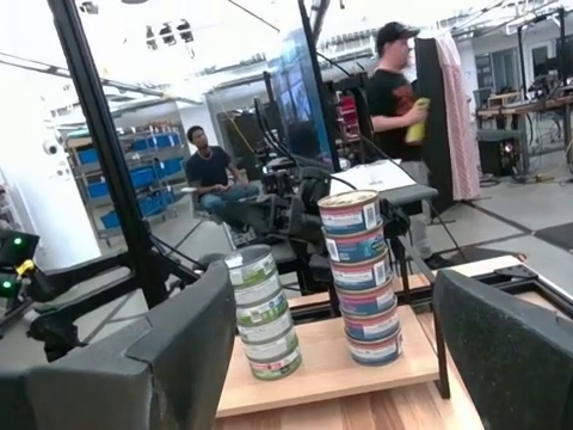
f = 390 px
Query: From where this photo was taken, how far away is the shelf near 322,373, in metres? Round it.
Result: ~0.57 metres
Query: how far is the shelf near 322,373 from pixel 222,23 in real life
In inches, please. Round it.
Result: ~202 inches
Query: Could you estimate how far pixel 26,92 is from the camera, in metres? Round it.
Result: ~3.90 metres
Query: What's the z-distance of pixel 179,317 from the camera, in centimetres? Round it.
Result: ~7 centimetres
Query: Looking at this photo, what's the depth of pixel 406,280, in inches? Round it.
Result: ~31 inches
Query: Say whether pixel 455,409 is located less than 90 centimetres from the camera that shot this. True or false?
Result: true
